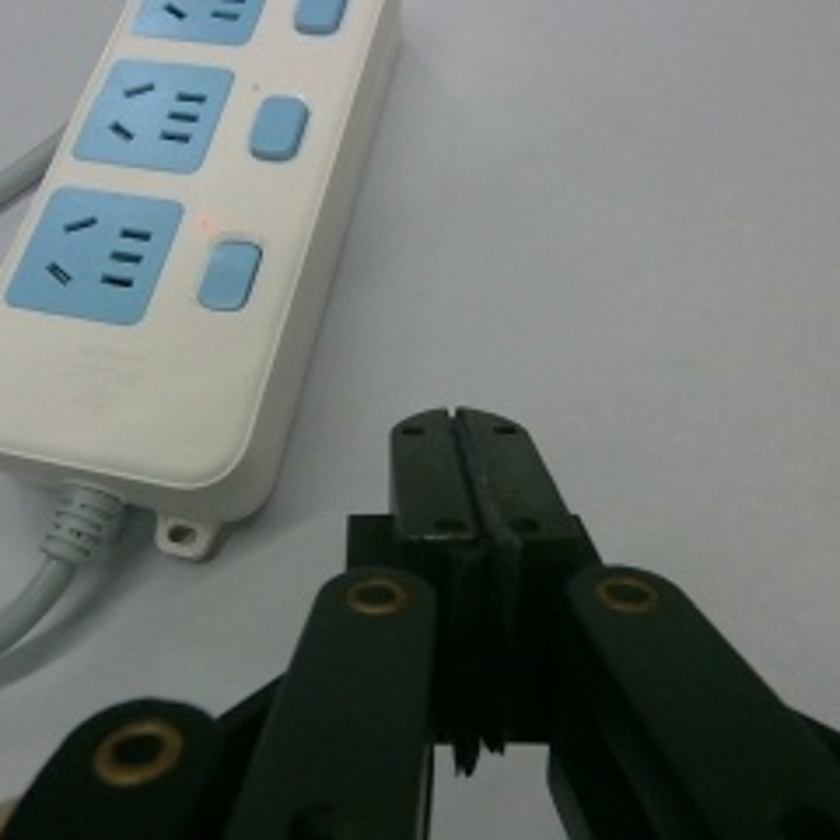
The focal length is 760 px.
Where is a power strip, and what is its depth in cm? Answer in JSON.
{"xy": [127, 379], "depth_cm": 16.3}
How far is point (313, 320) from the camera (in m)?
0.19
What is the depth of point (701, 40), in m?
0.23
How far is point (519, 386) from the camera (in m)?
0.19
